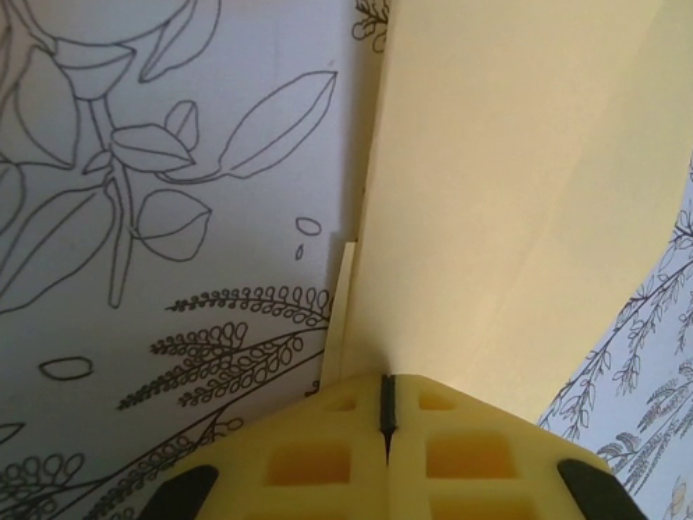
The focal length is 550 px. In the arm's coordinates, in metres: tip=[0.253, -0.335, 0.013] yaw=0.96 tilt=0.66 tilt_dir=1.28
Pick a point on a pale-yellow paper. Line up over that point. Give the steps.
Pale-yellow paper: pixel (552, 41)
Spot straight below the gripper: (379, 396)
Error right in the picture: about 0.039 m
Error up in the picture: about 0.060 m
Picture right, in the arm's axes = (cos(yaw), sin(yaw)) = (cos(0.96), sin(0.96)) = (0.574, 0.819)
Picture up, in the arm's axes = (-sin(yaw), cos(yaw)) = (-0.819, 0.574)
Move = error right * picture right + error up * picture up = 0.039 * (0.574, 0.819) + 0.060 * (-0.819, 0.574) = (-0.027, 0.066) m
Target = tip + move = (0.253, -0.335) + (-0.027, 0.066) = (0.226, -0.269) m
Distance to move = sqrt((-0.027)^2 + 0.066^2) = 0.071 m
Lined up before moving (within 0.02 m)? 0.071 >= 0.02, so no
